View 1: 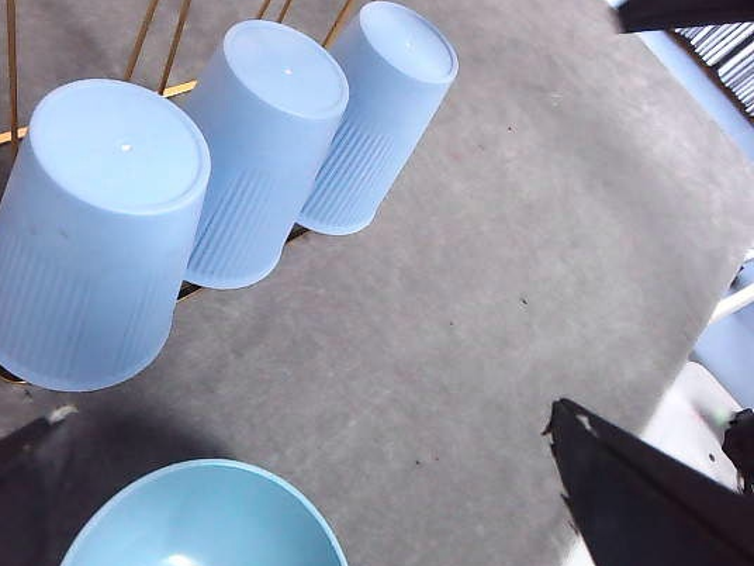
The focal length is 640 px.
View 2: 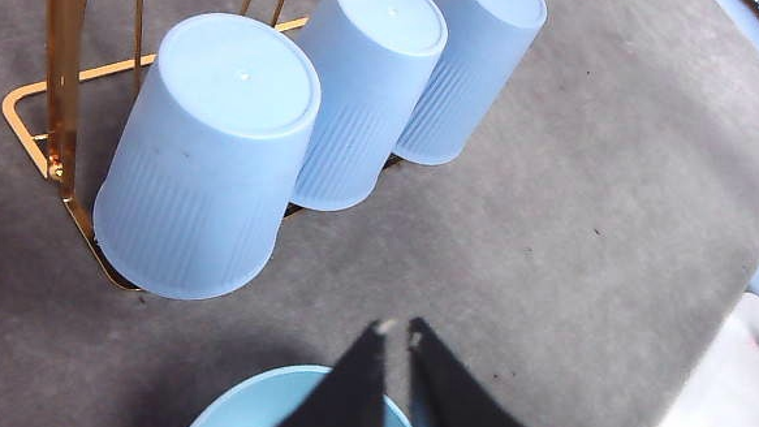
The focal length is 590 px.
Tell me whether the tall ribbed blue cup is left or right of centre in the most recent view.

Right

